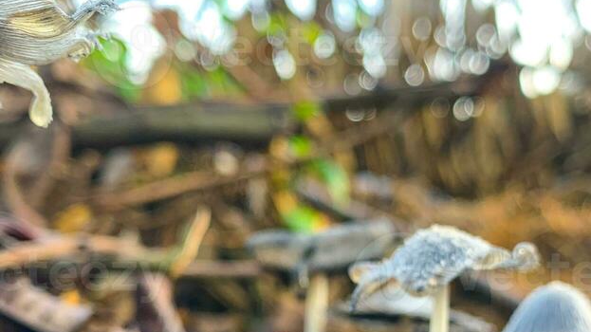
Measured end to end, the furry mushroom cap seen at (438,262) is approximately 2.8 cm.
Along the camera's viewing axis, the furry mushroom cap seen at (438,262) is 15.8 cm out.
